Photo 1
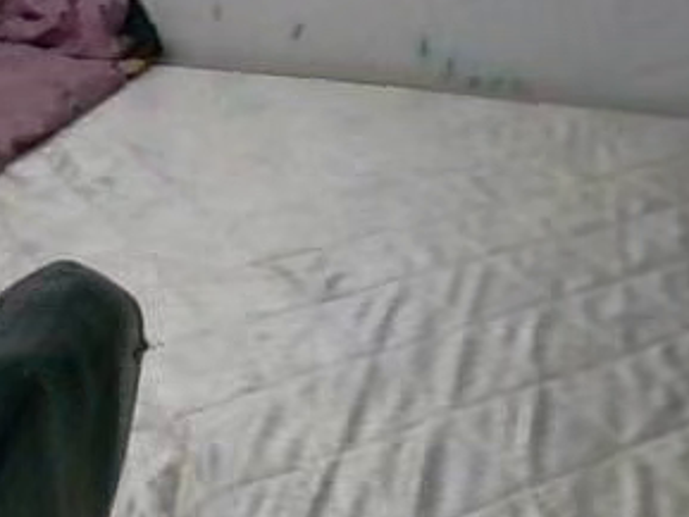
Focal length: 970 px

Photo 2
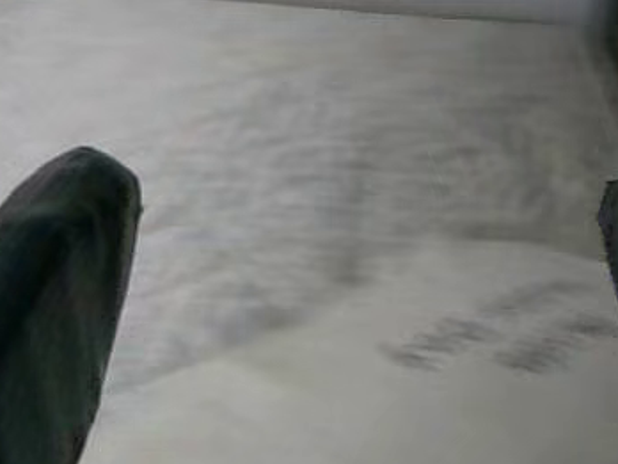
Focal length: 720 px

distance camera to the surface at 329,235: 0.79 metres
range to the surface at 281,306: 0.70 metres
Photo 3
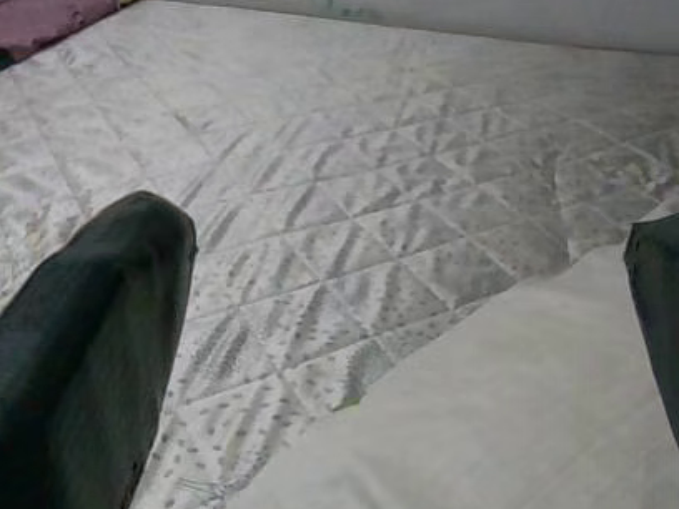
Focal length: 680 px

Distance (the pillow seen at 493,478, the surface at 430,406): 0.07 metres
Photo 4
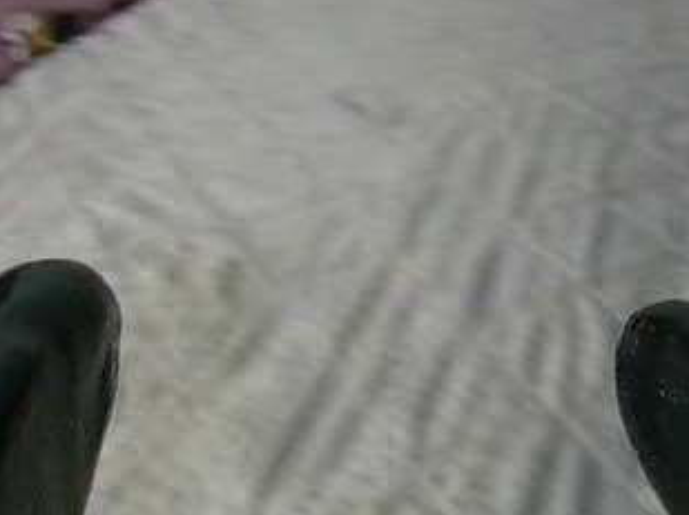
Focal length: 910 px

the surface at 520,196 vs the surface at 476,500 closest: The surface at 476,500
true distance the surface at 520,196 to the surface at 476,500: 0.33 metres
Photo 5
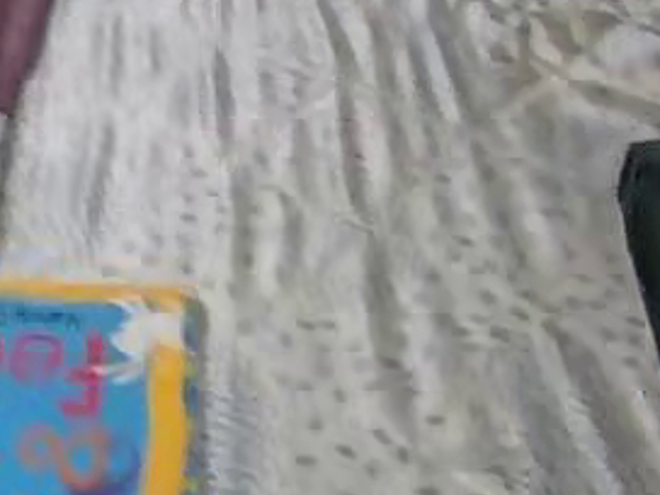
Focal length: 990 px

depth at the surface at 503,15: 0.68 metres
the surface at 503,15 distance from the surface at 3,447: 0.45 metres
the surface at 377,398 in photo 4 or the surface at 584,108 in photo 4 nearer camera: The surface at 377,398 in photo 4
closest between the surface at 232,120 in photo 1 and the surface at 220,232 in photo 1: The surface at 220,232 in photo 1
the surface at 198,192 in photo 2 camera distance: 0.85 metres
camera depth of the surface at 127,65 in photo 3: 1.22 metres
